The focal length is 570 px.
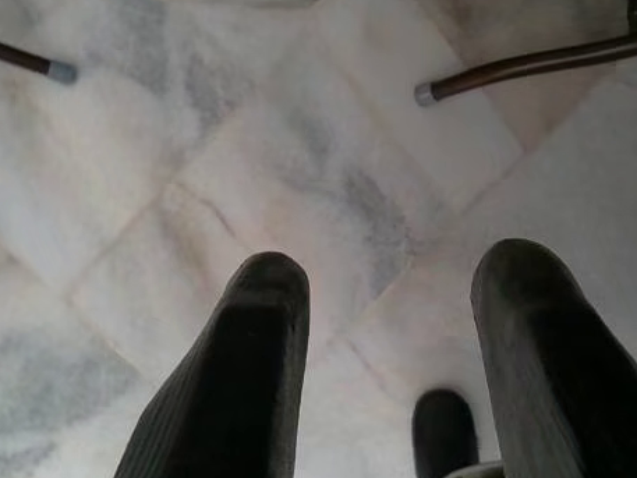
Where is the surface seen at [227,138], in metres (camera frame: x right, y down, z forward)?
(-0.108, -0.120, 0.693)

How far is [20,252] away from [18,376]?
150 mm

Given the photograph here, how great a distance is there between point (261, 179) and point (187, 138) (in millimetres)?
105

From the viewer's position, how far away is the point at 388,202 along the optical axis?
660mm

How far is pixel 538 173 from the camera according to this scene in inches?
25.10

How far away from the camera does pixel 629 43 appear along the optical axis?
0.502 m

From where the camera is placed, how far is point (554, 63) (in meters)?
0.541

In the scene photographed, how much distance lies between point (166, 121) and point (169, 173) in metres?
0.064

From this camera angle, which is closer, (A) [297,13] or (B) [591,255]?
(B) [591,255]

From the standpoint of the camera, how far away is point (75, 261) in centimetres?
70.5

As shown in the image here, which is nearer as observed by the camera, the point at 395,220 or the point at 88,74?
the point at 395,220

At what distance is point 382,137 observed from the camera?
668mm

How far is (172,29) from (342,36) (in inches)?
8.35

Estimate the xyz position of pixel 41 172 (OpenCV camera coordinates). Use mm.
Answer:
(-342, -82, 722)

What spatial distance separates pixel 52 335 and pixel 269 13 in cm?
47.1

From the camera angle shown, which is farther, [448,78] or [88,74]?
[88,74]

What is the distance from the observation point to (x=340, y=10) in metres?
0.689

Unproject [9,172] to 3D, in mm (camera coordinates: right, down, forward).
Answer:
(-384, -83, 729)

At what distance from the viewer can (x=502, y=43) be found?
65.8cm

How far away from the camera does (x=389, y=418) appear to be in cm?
63.7

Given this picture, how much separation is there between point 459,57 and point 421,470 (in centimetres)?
46.8
